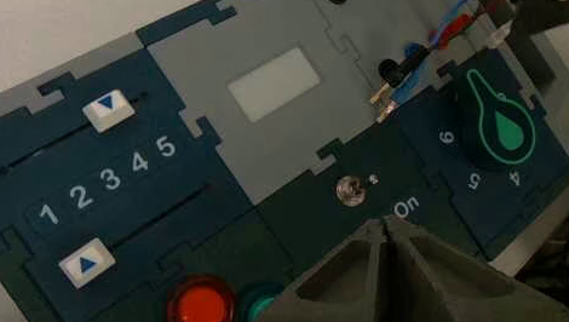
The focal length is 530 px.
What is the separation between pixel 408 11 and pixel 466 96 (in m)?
0.07

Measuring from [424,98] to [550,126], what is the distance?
98 millimetres

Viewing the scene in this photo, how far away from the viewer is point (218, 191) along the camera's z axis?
271mm

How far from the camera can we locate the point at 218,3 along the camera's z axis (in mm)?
293

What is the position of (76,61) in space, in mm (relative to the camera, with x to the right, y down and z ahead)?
(-99, -49, 267)

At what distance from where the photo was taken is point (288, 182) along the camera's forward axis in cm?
28.2

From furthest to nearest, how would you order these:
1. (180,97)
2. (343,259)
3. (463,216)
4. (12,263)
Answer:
1. (463,216)
2. (180,97)
3. (12,263)
4. (343,259)

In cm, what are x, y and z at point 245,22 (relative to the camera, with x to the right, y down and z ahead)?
(-2.1, -7.7, 29.4)

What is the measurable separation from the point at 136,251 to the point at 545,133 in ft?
0.86

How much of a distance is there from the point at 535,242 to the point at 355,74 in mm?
224

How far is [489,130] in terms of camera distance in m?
0.30

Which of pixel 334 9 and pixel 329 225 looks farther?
pixel 334 9

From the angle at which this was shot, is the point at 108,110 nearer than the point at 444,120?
Yes

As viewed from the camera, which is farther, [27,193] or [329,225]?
[329,225]

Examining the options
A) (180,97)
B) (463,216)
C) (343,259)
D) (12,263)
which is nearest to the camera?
(343,259)

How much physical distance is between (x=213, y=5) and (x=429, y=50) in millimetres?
131

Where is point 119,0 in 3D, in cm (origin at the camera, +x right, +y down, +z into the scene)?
(-11.0, -10.9, 36.7)

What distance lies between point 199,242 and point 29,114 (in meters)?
0.10

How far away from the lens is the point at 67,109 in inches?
10.25

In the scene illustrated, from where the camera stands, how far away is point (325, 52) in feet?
0.99

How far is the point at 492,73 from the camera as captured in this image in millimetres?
332

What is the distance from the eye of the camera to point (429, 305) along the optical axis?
92 millimetres

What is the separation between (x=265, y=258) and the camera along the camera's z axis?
0.27m
